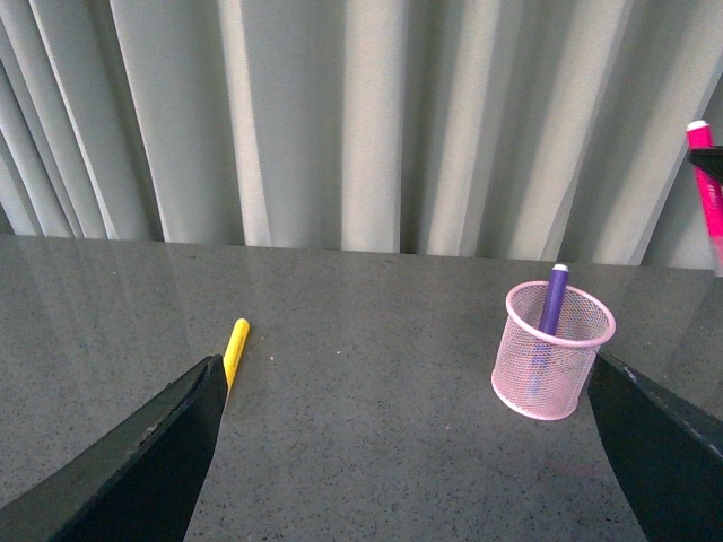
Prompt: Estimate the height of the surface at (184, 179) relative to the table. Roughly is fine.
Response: Its height is 104 millimetres.

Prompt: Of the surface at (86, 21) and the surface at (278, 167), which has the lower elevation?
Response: The surface at (278, 167) is lower.

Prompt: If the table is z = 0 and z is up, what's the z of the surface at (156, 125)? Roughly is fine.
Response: Its height is 181 millimetres.

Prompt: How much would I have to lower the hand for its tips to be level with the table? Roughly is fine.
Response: The drop is 241 millimetres.

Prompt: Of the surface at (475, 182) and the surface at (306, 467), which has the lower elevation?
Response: It's the surface at (306, 467).

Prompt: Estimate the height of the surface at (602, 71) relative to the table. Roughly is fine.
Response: Its height is 264 millimetres.

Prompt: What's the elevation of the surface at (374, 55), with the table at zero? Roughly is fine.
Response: It's 270 millimetres up.

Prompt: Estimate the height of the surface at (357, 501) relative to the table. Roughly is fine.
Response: Its height is 0 millimetres.

